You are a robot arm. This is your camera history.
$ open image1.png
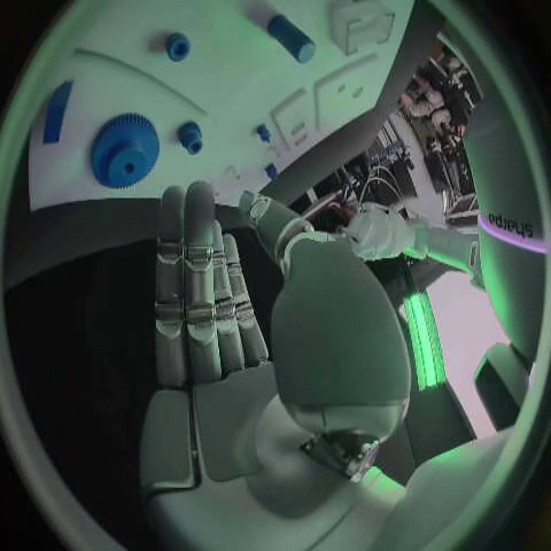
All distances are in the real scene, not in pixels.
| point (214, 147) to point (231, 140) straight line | 0.024 meters |
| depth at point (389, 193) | 1.069 meters |
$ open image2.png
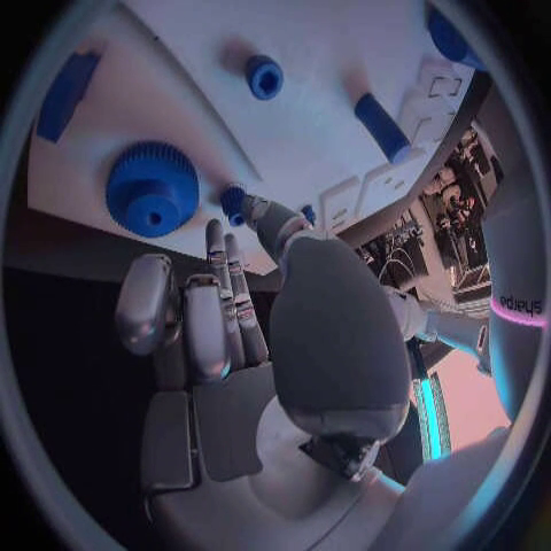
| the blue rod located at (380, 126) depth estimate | 0.059 meters |
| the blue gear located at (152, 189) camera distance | 0.063 meters |
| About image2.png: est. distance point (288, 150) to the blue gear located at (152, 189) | 0.092 meters |
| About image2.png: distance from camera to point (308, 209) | 0.179 meters |
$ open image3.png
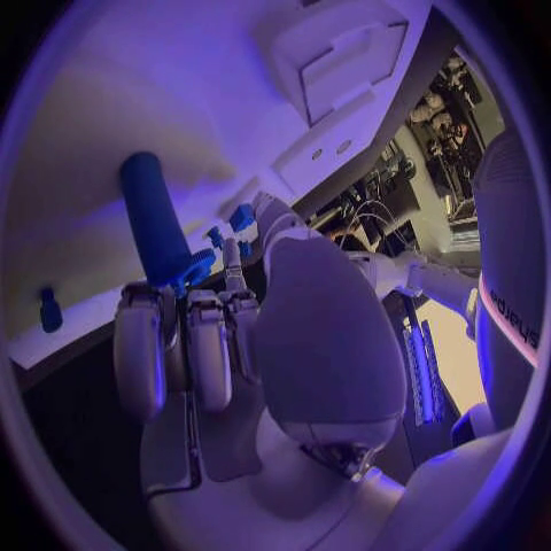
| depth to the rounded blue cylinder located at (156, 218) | 0.039 meters |
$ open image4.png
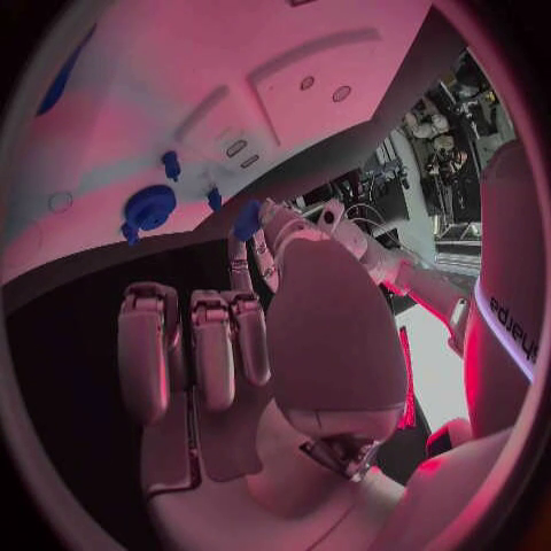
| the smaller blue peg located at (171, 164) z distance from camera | 0.104 meters |
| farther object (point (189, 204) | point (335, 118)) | point (189, 204) |
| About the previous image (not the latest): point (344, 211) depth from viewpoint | 1.341 meters |
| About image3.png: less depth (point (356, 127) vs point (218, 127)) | point (218, 127) |
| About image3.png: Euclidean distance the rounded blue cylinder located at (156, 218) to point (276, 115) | 0.087 meters |
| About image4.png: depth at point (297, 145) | 0.190 meters |
